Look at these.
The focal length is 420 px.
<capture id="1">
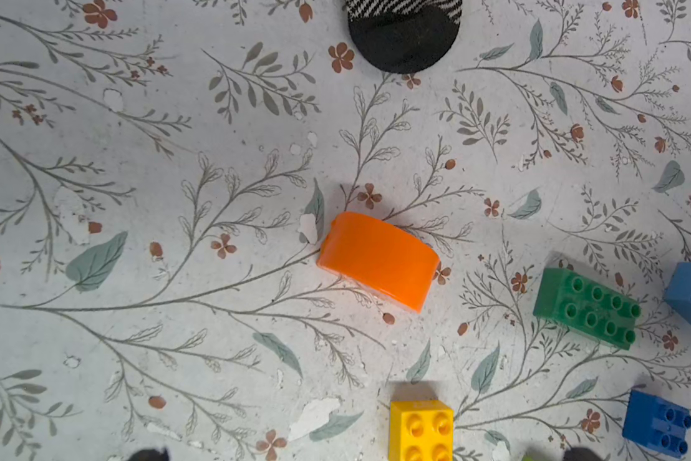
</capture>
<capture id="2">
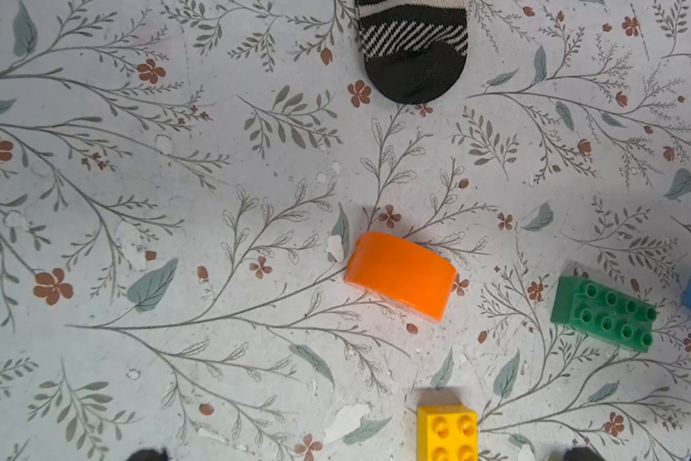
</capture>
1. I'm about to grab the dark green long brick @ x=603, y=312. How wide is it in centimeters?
3.4 centimeters.
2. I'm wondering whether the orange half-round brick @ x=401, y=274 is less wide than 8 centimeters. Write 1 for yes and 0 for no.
1
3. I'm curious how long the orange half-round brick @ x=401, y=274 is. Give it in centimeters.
6.1 centimeters.
